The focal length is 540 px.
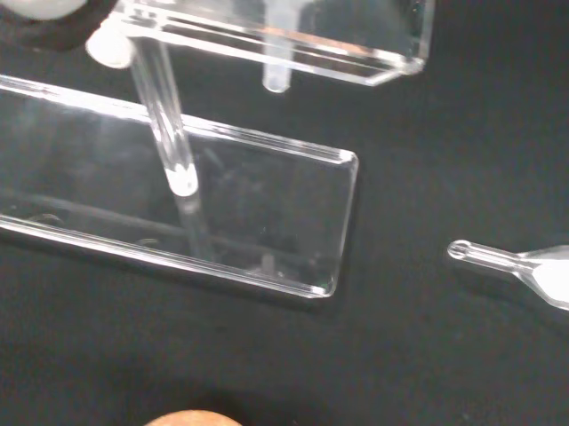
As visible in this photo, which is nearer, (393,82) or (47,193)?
(47,193)

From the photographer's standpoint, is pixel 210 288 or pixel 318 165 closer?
pixel 210 288

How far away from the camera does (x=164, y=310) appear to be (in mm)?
296

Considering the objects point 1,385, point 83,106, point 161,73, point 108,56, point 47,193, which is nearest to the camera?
point 108,56

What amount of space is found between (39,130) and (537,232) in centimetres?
30.8

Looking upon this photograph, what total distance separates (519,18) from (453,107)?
99 millimetres

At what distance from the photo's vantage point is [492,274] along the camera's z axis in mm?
316

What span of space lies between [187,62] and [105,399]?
0.216 m

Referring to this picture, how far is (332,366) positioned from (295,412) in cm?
3.0

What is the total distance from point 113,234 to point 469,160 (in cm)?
22.3

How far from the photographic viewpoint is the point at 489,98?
14.43 inches

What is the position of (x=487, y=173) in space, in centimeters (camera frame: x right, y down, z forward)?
(12.6, -2.5, 34.3)

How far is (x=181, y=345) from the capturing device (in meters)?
0.289

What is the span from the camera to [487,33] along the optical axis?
0.390 meters

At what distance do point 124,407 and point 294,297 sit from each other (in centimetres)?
10.4

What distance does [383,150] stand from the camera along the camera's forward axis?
346 mm

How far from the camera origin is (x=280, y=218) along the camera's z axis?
1.053 feet

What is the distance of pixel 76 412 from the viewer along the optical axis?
0.273 meters

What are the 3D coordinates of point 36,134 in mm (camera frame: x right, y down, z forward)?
(-152, -48, 334)

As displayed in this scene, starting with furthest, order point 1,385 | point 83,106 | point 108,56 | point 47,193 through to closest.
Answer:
point 83,106 → point 47,193 → point 1,385 → point 108,56

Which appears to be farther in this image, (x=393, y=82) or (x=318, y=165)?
(x=393, y=82)

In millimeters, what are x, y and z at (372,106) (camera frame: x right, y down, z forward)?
(57, -71, 359)

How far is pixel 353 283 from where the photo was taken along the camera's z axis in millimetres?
309
